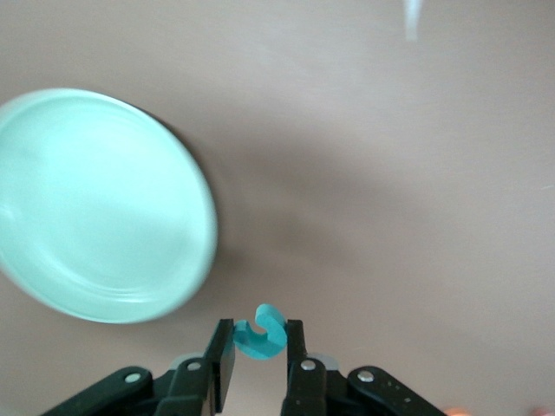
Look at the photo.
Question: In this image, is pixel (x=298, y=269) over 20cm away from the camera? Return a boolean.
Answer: true

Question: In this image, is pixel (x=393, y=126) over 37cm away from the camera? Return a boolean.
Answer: false

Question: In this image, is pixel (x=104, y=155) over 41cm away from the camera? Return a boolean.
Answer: false

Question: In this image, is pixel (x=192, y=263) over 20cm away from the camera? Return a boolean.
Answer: true

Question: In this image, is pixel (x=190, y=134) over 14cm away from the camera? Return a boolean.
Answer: true

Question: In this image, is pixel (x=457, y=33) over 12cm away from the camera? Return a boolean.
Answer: true

